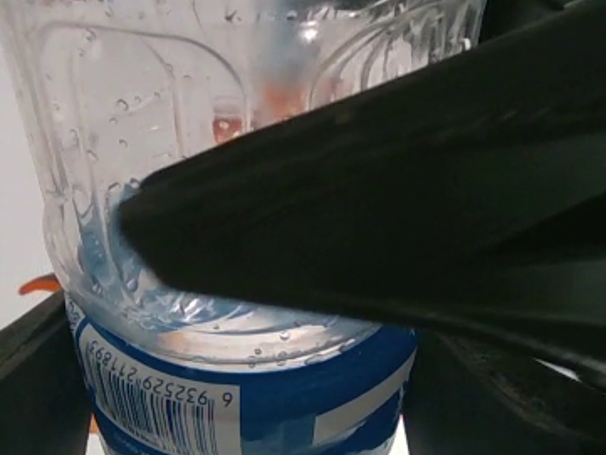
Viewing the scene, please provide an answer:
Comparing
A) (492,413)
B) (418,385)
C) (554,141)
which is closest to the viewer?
(554,141)

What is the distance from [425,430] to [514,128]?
73mm

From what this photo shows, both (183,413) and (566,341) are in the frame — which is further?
(183,413)

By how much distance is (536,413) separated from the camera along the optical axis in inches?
3.07

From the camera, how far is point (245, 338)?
97mm

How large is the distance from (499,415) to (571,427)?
0.013 metres

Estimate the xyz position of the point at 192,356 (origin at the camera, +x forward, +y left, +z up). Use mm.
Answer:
(98, 17, -19)

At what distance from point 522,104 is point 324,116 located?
1.9 cm

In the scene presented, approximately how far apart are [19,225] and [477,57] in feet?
2.252

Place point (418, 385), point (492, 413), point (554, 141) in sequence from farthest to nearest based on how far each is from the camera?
point (418, 385), point (492, 413), point (554, 141)

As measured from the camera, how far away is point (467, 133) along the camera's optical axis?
6.4 cm

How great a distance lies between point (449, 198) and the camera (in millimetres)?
66

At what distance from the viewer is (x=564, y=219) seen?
0.068 meters

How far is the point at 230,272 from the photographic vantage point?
0.070 metres

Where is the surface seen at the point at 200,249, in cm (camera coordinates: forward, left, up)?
(7.0, 1.1, -0.2)

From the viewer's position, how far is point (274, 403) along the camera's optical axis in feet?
0.335

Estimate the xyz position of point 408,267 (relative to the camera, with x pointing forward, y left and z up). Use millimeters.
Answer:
(70, -11, -4)

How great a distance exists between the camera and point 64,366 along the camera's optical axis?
0.368 feet

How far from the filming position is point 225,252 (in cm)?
6.9

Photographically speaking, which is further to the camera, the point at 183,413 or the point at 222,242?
the point at 183,413

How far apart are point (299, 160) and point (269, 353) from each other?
0.042 meters

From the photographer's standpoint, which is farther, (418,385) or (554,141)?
(418,385)
